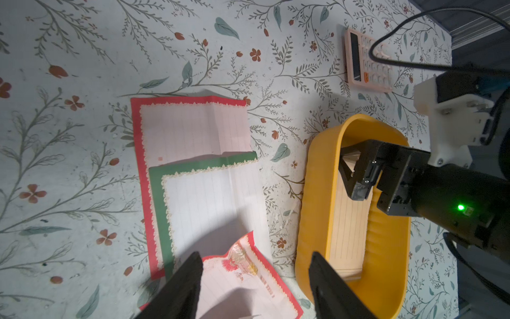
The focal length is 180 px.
As pictured, is the pink calculator to the left or the right of the gripper fingers?
Answer:
Right
Would a person carrying the pink calculator over to the stationery paper at column 209, row 203 have to move it toward the right or the left side of the photo?
Answer:
Left
moving the gripper 49 millimeters forward: do the fingertips end up short of the stationery paper at column 209, row 203?
Answer:
Yes
Compared with the stationery paper at column 209, row 203, is the pink calculator down or up in the picture?
Answer:
Up
Is 100 millimeters forward too far, in the sense that the gripper's fingertips would go past the pink calculator?
Answer:
No
